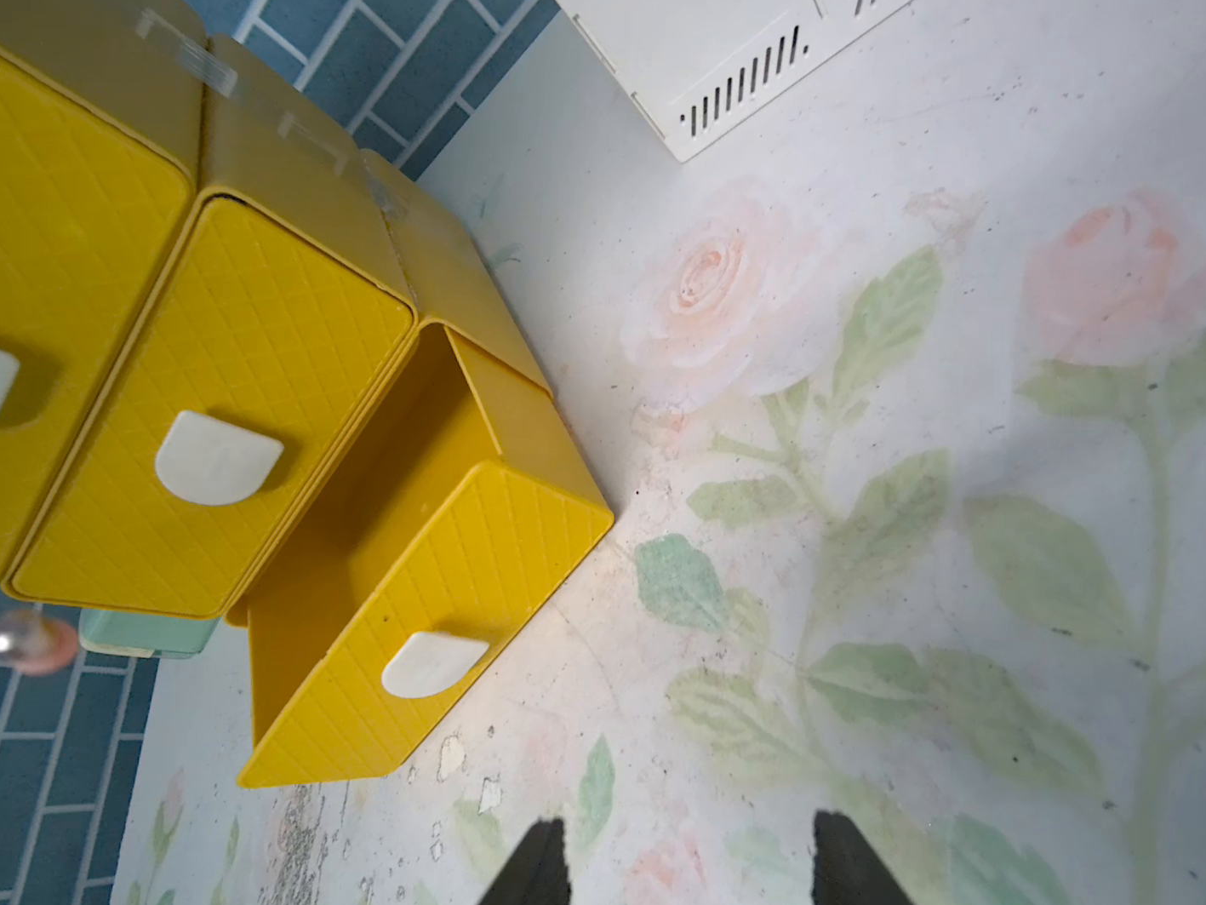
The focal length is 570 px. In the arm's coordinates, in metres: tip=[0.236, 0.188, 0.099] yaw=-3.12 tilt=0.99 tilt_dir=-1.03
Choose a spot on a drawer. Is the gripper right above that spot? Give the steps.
Drawer: at (458, 513)
Spot straight below the gripper: (868, 800)
Gap right in the image ≈ -0.112 m
Gap up in the image ≈ 0.082 m
Image right, in the arm's axes = (cos(yaw), sin(yaw)) = (cos(-3.12), sin(-3.12)) = (-1.000, -0.022)
Image up, in the arm's axes = (-sin(yaw), cos(yaw)) = (0.022, -1.000)
Move = gap right * image right + gap up * image up = -0.112 * (-1.000, -0.022) + 0.082 * (0.022, -1.000) = (0.114, -0.080) m
New position = tip + move = (0.236, 0.188) + (0.114, -0.080) = (0.350, 0.108) m
Length of the move = sqrt(0.114^2 + (-0.080)^2) = 0.139 m
Lined up (within 0.02 m)? 0.139 >= 0.02, so no
